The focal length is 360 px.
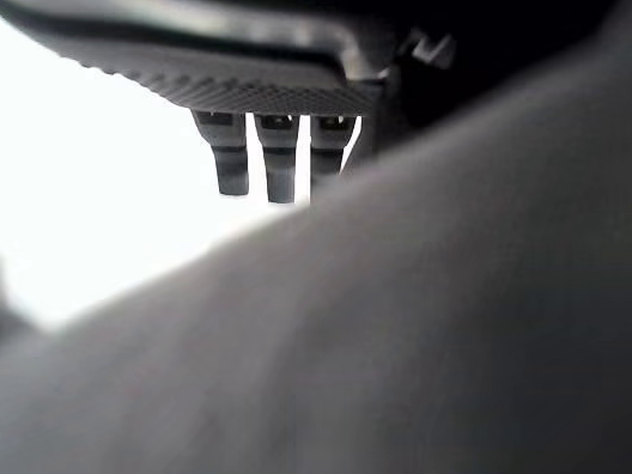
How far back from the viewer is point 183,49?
5.5 cm

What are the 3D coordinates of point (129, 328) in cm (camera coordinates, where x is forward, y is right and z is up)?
(6.2, -3.2, -1.6)

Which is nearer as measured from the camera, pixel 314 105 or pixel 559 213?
pixel 559 213

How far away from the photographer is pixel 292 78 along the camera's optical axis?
6.0 cm

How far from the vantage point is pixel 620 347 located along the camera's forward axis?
3.9 centimetres

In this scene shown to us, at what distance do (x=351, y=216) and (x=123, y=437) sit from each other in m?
0.05

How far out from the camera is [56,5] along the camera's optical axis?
0.162 ft

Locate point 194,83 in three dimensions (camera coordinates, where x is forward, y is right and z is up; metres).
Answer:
(0.062, -0.021, 0.027)

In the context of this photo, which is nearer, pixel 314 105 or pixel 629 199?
pixel 629 199

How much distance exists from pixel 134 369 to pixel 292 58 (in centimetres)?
5.9

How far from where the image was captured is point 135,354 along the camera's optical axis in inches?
2.55

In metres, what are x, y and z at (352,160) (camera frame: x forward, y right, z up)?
(0.070, 0.007, 0.015)

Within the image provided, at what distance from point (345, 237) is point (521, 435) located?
0.110ft

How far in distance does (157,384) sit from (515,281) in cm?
5.7

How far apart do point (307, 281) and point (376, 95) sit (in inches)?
1.36

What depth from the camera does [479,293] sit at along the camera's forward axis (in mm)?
48

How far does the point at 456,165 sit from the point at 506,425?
0.110 feet

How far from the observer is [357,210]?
0.06 m

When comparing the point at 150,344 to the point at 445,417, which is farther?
the point at 150,344

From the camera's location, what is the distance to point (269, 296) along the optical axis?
62mm

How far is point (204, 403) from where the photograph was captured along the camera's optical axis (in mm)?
55
